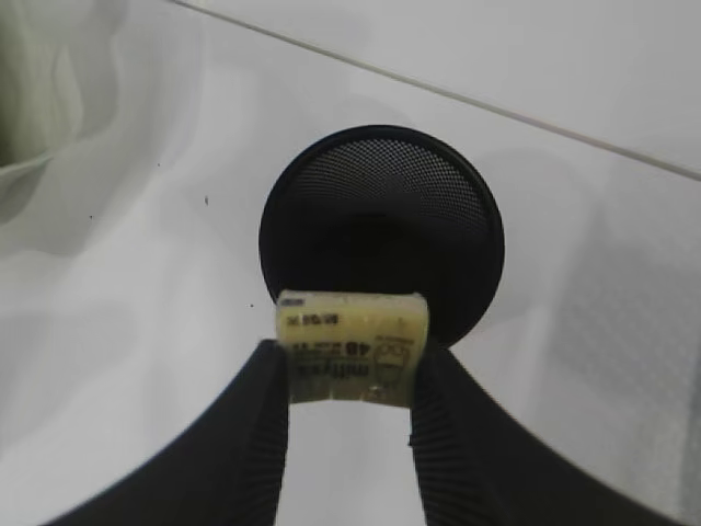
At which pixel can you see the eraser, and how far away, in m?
(351,345), 0.112 m

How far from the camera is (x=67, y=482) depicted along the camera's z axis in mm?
255

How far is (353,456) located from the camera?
0.258 meters

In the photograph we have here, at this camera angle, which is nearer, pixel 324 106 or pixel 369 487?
pixel 369 487

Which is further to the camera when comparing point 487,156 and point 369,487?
point 487,156

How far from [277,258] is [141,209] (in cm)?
13.3

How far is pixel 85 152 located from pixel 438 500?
0.280 metres

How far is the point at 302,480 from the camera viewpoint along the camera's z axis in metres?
0.255

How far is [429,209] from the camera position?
0.215 meters

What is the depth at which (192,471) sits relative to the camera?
0.231 feet

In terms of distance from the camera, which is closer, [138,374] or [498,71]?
[138,374]

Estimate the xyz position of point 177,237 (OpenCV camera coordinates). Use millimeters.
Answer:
(-93, -3, 287)

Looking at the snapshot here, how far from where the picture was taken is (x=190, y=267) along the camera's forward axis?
11.11 inches

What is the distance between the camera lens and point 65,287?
28.0cm

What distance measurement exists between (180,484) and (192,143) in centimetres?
25.9

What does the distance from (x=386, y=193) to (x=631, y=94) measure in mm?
179

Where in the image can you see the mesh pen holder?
(380, 226)

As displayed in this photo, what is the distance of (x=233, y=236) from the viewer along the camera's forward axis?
11.29 inches

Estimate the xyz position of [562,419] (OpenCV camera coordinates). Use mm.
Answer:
(101, 85, 261)
